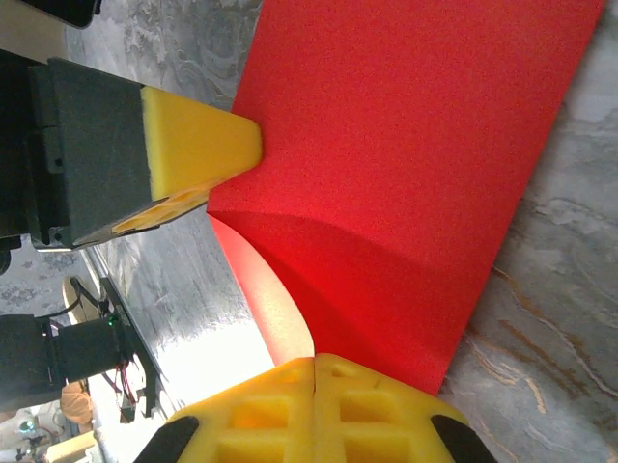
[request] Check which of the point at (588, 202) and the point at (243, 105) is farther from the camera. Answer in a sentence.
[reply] The point at (243, 105) is farther.
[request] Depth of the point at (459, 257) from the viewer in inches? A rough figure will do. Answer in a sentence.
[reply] It's 4 inches away.
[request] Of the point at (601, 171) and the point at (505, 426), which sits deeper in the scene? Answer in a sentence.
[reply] The point at (505, 426) is the more distant one.
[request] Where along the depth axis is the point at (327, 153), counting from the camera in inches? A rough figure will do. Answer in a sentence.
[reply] I'd say 5 inches.
